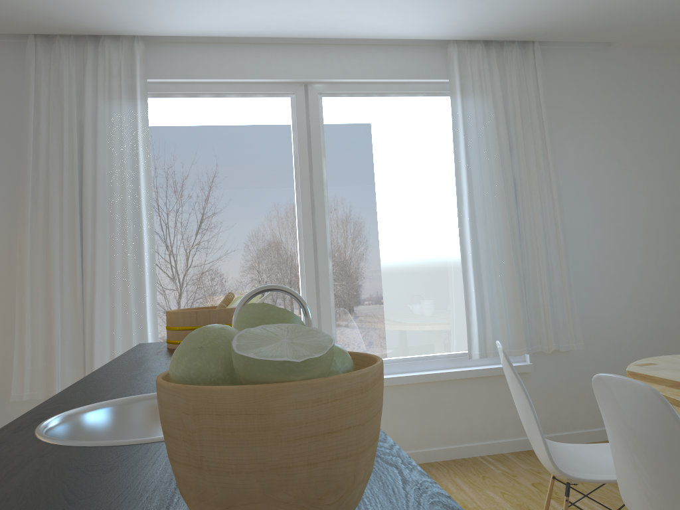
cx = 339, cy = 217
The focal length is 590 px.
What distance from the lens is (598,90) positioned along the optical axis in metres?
4.18

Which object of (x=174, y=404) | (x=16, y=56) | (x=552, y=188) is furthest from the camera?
(x=552, y=188)

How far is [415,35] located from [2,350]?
3.11m

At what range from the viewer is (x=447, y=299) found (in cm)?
390

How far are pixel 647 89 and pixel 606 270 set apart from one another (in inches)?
53.6

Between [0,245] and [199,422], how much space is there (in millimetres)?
3451

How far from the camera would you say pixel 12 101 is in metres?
3.47

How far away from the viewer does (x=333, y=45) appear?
386 centimetres

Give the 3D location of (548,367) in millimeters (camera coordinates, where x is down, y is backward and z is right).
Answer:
(987, -3876, 1377)

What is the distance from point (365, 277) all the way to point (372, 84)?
50.8 inches

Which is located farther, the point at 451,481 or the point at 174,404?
the point at 451,481

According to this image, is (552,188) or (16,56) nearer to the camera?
(16,56)

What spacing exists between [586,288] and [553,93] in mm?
1369

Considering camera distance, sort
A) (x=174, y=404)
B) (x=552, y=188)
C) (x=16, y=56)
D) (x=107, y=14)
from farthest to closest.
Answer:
(x=552, y=188) → (x=16, y=56) → (x=107, y=14) → (x=174, y=404)

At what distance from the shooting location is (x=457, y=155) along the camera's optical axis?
3.90 meters

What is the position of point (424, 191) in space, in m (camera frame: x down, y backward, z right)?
(-0.18, -3.96, 0.57)

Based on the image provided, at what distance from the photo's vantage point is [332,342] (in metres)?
0.48

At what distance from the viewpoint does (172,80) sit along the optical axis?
366cm

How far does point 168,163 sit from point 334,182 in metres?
1.06

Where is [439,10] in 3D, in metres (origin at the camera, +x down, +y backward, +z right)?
(-1.22, -3.46, 0.58)

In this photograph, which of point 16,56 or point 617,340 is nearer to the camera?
point 16,56

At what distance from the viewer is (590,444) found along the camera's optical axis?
2.27 m

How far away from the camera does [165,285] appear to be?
142 inches
